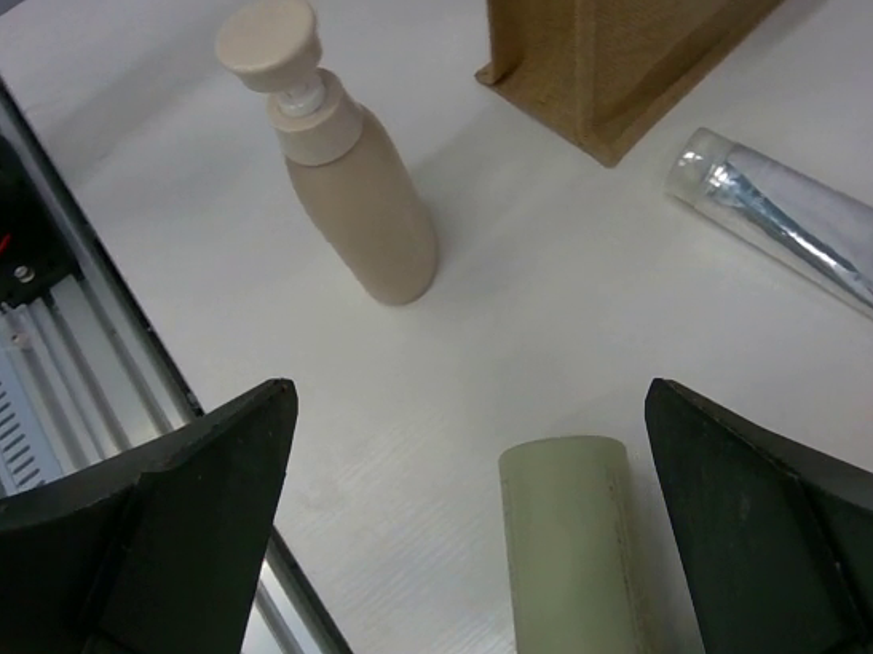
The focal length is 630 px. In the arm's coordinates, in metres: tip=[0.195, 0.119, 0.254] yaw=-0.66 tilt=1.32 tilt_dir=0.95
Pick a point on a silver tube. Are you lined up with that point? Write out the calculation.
Silver tube: pixel (837, 235)
Spot straight below the gripper: (532, 509)
Gap right in the picture ~ 0.192 m
Gap up in the picture ~ 0.159 m
Picture right, in the arm's axes = (cos(yaw), sin(yaw)) = (cos(-0.66), sin(-0.66)) = (0.790, -0.613)
Picture up, in the arm's axes = (-sin(yaw), cos(yaw)) = (0.613, 0.790)
Move = gap right * picture right + gap up * picture up = 0.192 * (0.790, -0.613) + 0.159 * (0.613, 0.790) = (0.249, 0.008) m
Goal = tip + move = (0.195, 0.119) + (0.249, 0.008) = (0.444, 0.127) m
Distance to move = sqrt(0.249**2 + 0.008**2) = 0.249 m
Lined up (within 0.02 m)? 0.249 >= 0.02, so no
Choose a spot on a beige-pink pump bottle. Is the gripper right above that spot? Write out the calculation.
Beige-pink pump bottle: pixel (350, 187)
Spot straight below the gripper: (532, 509)
Gap right in the picture ~ -0.085 m
Gap up in the picture ~ 0.160 m
Picture right, in the arm's axes = (cos(yaw), sin(yaw)) = (cos(-0.66), sin(-0.66)) = (0.790, -0.613)
Picture up, in the arm's axes = (-sin(yaw), cos(yaw)) = (0.613, 0.790)
Move = gap right * picture right + gap up * picture up = -0.085 * (0.790, -0.613) + 0.160 * (0.613, 0.790) = (0.031, 0.179) m
Goal = tip + move = (0.195, 0.119) + (0.031, 0.179) = (0.226, 0.298) m
Distance to move = sqrt(0.031**2 + 0.179**2) = 0.182 m
Lined up (within 0.02 m)? 0.182 >= 0.02, so no
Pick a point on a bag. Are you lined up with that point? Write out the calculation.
Bag: pixel (629, 35)
Spot straight below the gripper: (532, 509)
Gap right in the picture ~ 0.078 m
Gap up in the picture ~ 0.283 m
Picture right, in the arm's axes = (cos(yaw), sin(yaw)) = (cos(-0.66), sin(-0.66)) = (0.790, -0.613)
Picture up, in the arm's axes = (-sin(yaw), cos(yaw)) = (0.613, 0.790)
Move = gap right * picture right + gap up * picture up = 0.078 * (0.790, -0.613) + 0.283 * (0.613, 0.790) = (0.235, 0.176) m
Goal = tip + move = (0.195, 0.119) + (0.235, 0.176) = (0.430, 0.295) m
Distance to move = sqrt(0.235**2 + 0.176**2) = 0.294 m
Lined up (within 0.02 m)? 0.294 >= 0.02, so no
